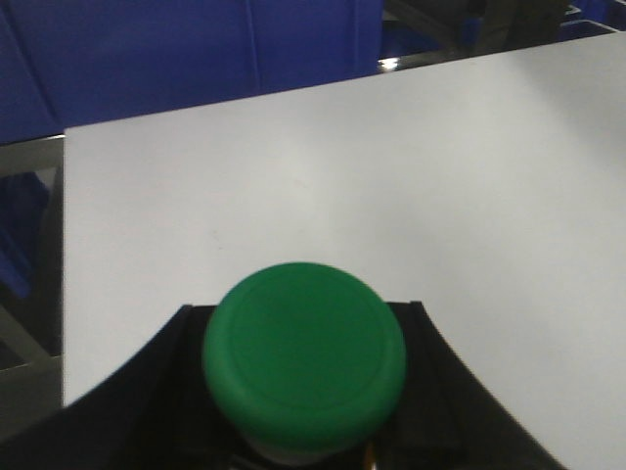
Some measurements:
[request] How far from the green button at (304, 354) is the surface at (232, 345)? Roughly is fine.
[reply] 13 millimeters
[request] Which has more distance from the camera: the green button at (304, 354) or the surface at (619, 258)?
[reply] the surface at (619, 258)
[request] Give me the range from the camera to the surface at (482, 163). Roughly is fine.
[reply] 358 millimeters
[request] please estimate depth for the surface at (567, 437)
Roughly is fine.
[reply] 232 millimeters
